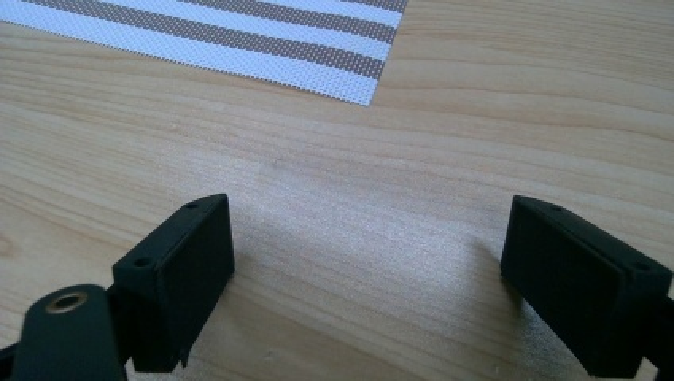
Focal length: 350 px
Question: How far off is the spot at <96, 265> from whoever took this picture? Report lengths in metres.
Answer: roughly 0.105 metres

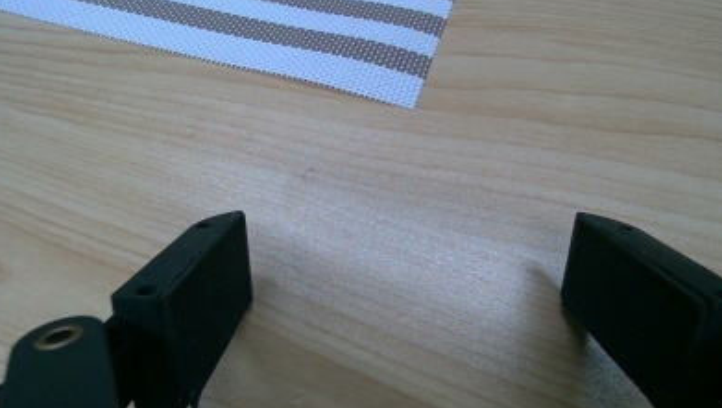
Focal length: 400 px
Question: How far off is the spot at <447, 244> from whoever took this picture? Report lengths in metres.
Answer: roughly 0.111 metres

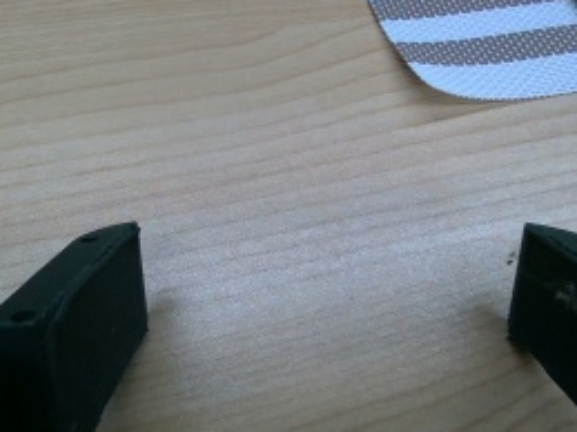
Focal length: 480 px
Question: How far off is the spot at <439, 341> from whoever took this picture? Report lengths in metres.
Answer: roughly 0.102 metres

